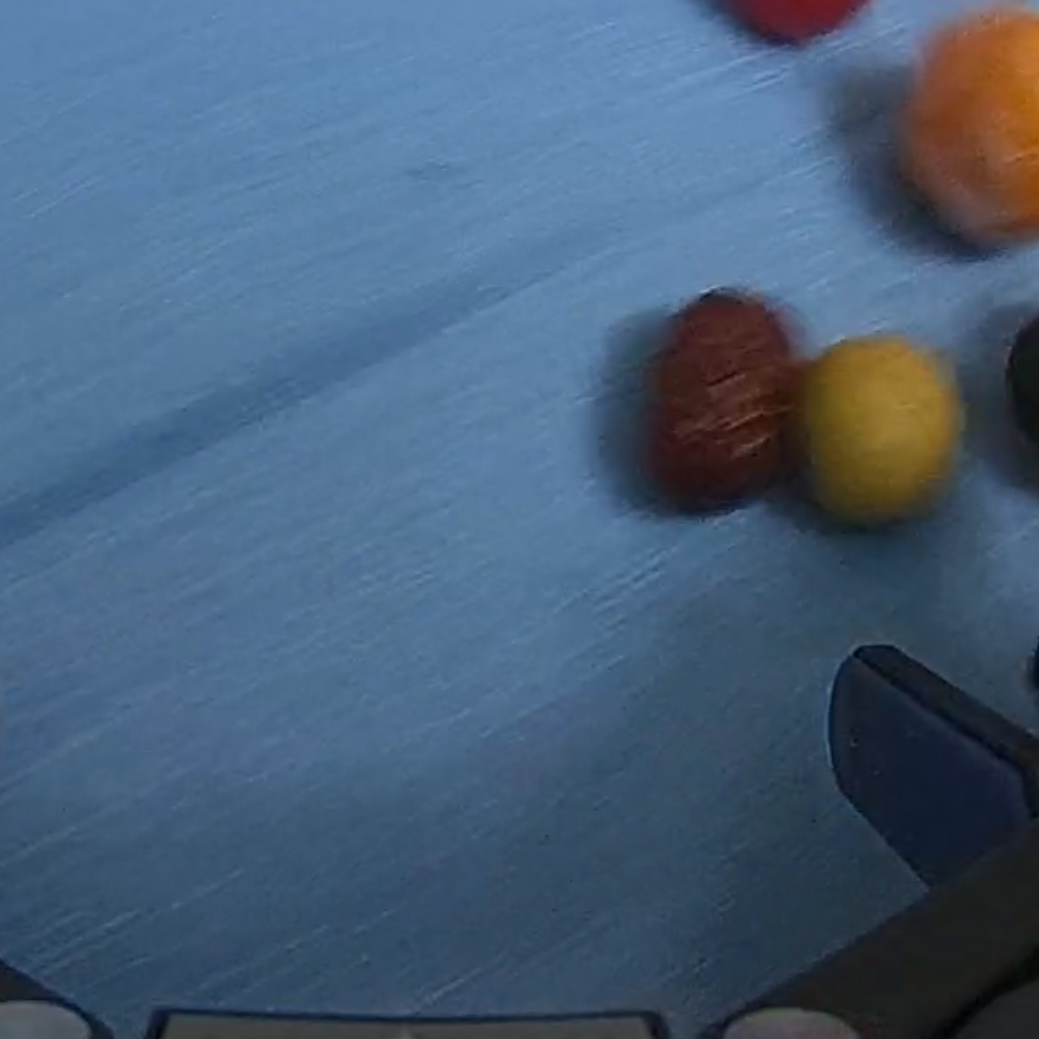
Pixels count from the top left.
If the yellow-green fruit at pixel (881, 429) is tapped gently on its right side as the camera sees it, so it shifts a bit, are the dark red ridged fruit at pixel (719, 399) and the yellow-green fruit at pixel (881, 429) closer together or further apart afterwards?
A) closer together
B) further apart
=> A
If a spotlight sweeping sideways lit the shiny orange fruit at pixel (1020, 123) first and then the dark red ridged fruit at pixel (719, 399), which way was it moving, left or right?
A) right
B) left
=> B
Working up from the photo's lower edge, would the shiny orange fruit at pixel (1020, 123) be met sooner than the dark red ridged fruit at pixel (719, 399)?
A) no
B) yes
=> A
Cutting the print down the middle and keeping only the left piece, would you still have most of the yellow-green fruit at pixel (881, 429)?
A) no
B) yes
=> A
